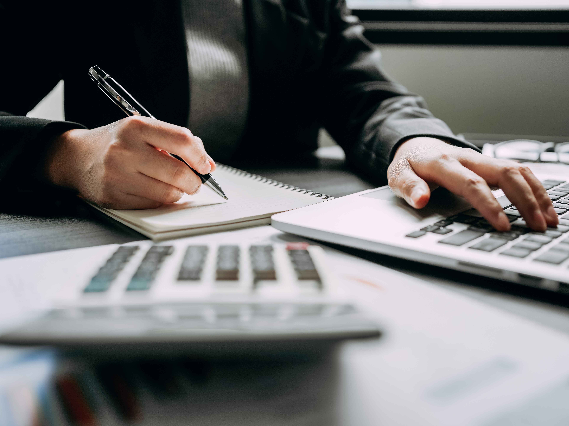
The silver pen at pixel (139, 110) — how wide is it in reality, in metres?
0.012 metres

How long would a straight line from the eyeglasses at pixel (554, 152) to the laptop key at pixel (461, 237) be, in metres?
0.385 metres

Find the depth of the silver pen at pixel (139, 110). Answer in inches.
16.3 inches

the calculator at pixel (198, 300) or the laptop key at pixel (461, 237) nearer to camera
The calculator

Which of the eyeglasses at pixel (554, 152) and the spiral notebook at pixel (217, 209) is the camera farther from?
The eyeglasses

